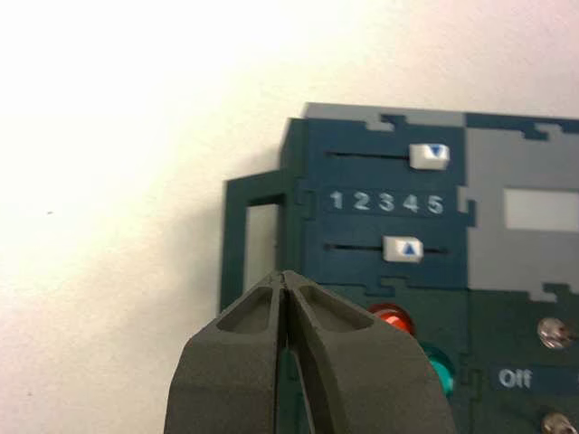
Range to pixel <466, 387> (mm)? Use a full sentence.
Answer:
Pixel <466, 387> sits 232 mm from the camera.
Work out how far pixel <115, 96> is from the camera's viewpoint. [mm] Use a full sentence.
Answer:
The distance from the camera to pixel <115, 96> is 319 mm.
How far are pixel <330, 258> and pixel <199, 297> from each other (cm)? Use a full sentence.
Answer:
The distance of pixel <330, 258> from pixel <199, 297> is about 13 cm.
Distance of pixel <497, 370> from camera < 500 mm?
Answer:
yes
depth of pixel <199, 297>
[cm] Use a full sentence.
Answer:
Pixel <199, 297> has a depth from the camera of 31 cm.
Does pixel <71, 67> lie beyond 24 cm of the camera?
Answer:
yes
